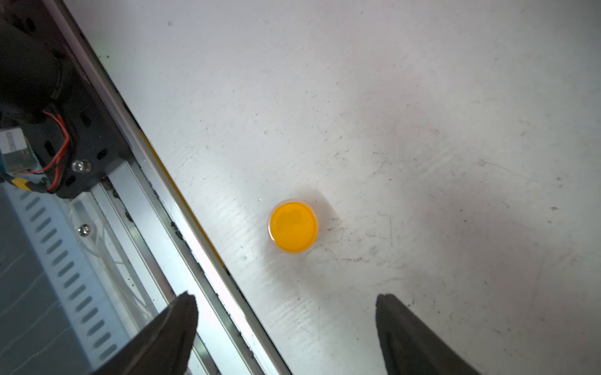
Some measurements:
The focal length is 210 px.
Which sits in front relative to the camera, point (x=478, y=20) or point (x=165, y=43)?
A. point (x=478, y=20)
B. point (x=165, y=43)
A
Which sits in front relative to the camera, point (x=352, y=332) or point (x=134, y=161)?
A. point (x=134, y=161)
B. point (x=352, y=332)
B
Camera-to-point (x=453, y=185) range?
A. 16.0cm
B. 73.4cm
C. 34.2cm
A
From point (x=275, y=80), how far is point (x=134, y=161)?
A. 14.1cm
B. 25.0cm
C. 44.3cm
A
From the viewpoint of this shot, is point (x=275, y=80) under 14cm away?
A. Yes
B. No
B
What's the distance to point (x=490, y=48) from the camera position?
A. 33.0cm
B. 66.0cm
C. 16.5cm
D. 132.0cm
C
